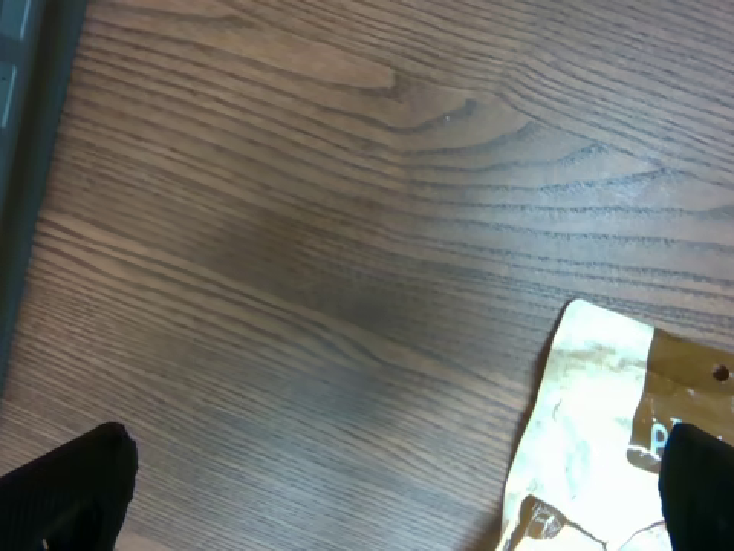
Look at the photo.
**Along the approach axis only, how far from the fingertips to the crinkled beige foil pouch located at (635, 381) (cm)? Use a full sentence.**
The along-axis distance from the fingertips to the crinkled beige foil pouch located at (635, 381) works out to 12.7 centimetres.

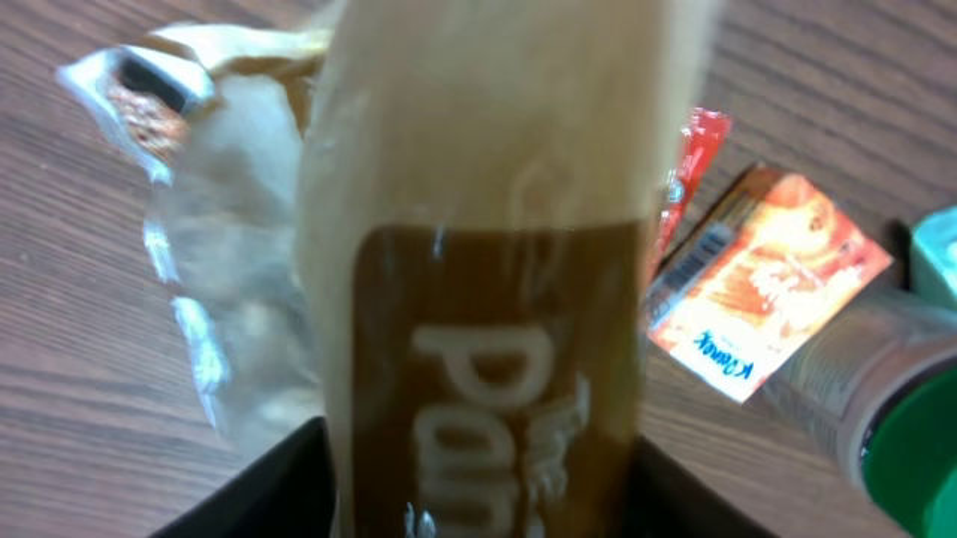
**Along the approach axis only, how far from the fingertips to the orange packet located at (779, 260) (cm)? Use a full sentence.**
The along-axis distance from the fingertips to the orange packet located at (779, 260) works out to 8.1 centimetres.

